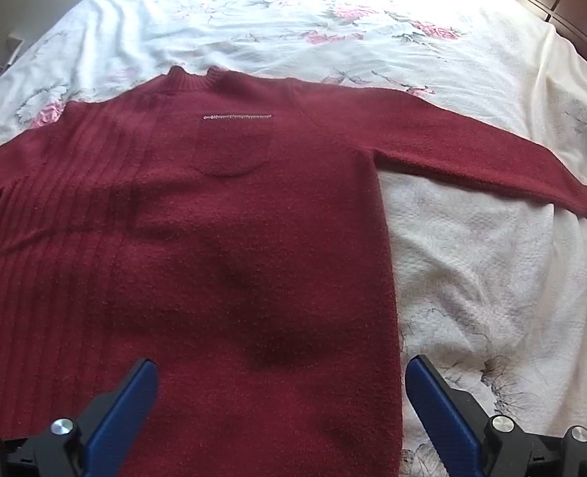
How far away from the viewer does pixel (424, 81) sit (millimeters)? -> 451 mm.
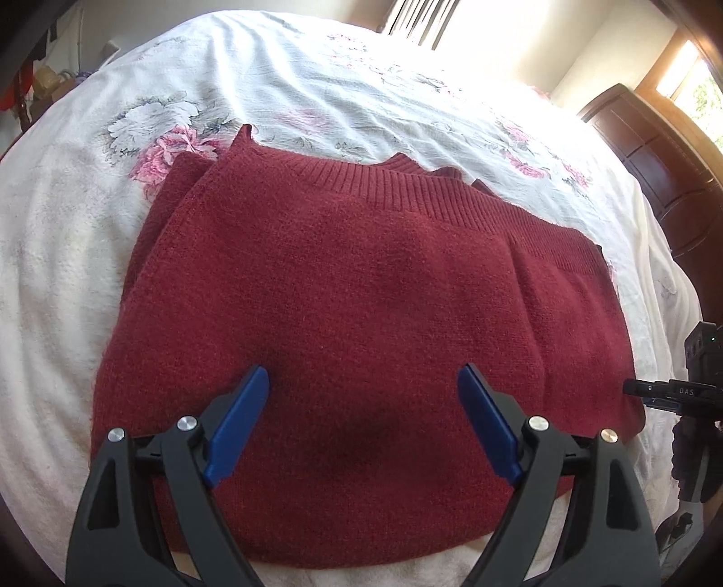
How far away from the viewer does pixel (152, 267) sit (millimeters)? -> 115 mm.
